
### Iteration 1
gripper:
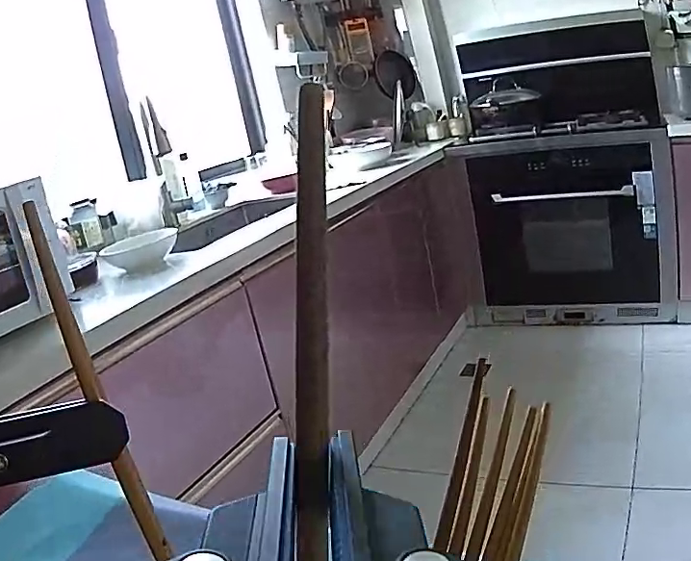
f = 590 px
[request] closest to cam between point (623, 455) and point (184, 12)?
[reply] point (623, 455)
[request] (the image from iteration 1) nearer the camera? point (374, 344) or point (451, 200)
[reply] point (374, 344)

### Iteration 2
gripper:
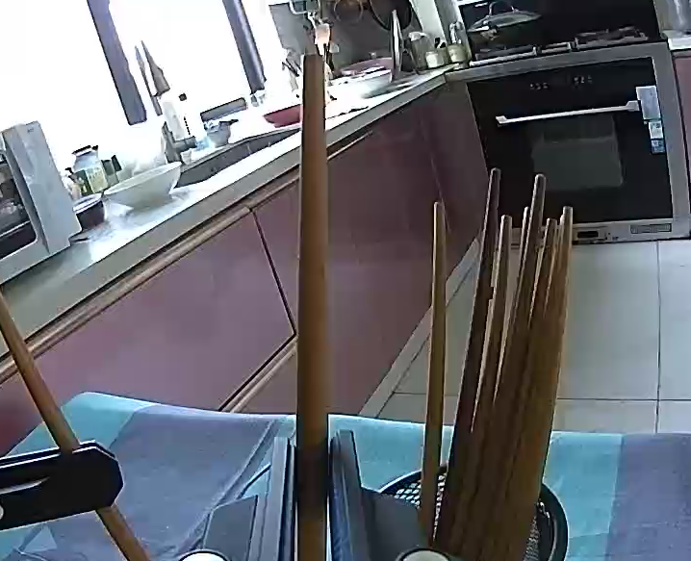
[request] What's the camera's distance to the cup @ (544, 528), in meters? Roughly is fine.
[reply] 0.2
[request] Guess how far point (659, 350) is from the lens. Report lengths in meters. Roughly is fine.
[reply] 1.5
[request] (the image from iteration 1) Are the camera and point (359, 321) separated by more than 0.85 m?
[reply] yes

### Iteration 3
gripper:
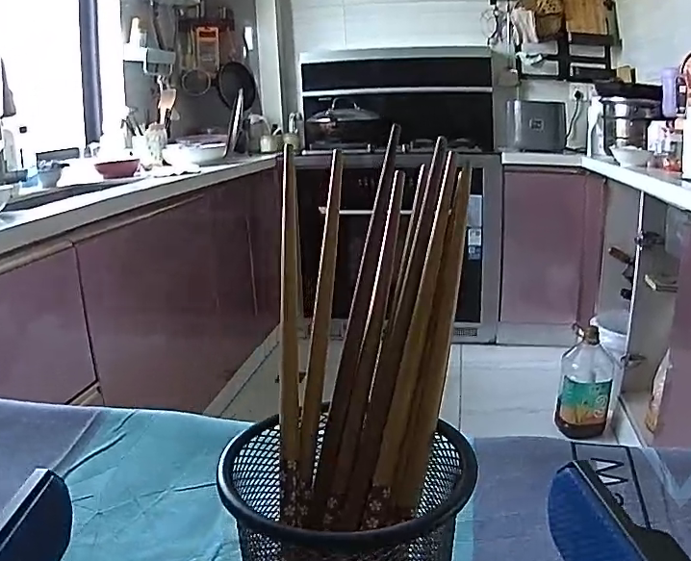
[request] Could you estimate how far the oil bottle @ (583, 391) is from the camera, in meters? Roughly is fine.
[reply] 1.6
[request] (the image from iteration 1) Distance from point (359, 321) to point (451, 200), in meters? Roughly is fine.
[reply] 0.9
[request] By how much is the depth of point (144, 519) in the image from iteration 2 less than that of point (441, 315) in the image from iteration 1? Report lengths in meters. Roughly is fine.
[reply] 1.9
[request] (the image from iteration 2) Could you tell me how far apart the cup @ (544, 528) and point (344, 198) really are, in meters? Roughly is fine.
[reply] 1.4
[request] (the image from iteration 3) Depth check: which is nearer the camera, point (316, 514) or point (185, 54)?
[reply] point (316, 514)
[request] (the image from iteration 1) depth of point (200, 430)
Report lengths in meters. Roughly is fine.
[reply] 1.1
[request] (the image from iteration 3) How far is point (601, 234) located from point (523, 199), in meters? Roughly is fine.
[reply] 0.4
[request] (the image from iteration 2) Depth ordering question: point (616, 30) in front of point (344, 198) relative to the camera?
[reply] no
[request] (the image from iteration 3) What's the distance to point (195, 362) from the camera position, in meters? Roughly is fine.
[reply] 1.7
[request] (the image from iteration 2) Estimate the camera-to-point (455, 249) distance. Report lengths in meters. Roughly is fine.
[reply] 2.2
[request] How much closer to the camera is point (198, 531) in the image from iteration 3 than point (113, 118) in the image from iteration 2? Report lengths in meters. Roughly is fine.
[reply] 1.4
